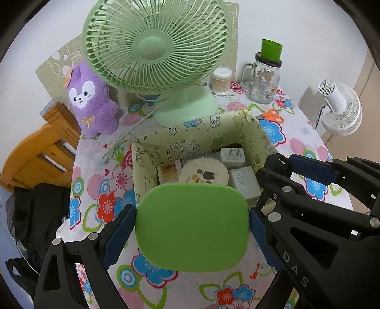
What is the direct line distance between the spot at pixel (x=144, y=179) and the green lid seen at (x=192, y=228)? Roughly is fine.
12 centimetres

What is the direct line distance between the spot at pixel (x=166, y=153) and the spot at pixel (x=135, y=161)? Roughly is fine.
6 centimetres

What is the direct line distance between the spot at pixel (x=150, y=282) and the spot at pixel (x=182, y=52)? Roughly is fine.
36 centimetres

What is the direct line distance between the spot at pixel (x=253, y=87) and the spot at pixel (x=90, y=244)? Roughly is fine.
43 centimetres

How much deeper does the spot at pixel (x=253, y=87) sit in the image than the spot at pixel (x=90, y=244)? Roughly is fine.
27 centimetres

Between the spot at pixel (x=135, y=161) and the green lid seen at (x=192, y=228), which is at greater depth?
the spot at pixel (x=135, y=161)

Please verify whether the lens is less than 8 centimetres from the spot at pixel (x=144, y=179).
no

